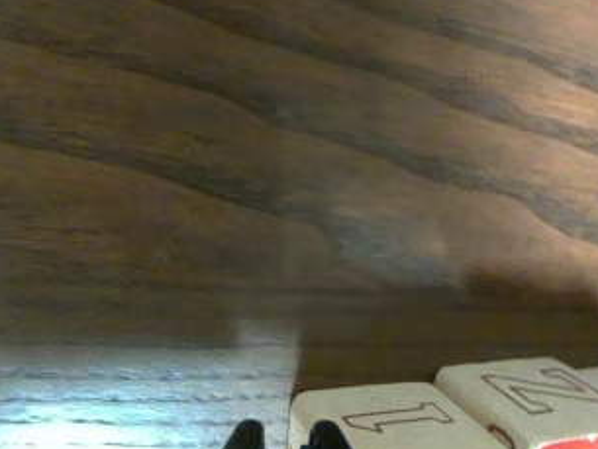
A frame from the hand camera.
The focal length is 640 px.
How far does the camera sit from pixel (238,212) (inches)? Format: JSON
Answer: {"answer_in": 4.2}
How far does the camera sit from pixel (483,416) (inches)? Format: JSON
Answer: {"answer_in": 4.4}
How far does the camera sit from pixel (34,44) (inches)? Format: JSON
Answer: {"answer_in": 3.6}
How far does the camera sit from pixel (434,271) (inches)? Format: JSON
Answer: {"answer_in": 4.8}
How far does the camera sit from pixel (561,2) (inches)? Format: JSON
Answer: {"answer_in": 4.7}
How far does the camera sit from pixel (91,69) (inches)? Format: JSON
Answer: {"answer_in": 3.8}
